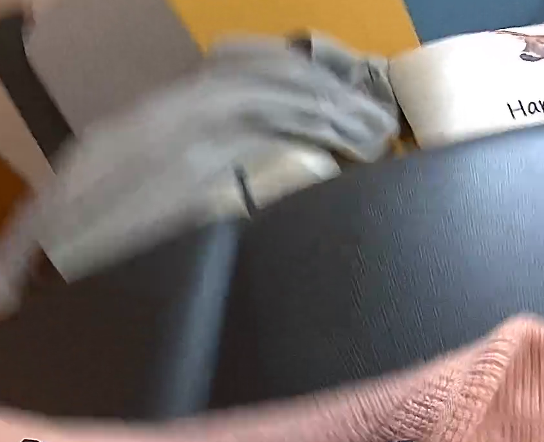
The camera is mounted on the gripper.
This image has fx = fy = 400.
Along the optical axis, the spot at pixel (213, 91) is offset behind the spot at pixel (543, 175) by 404 mm.
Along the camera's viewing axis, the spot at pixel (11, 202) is 1154 mm out.
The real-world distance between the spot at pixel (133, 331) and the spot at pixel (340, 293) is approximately 138 mm.
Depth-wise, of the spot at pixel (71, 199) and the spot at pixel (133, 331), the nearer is the spot at pixel (133, 331).
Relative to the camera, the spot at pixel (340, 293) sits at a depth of 195 mm.
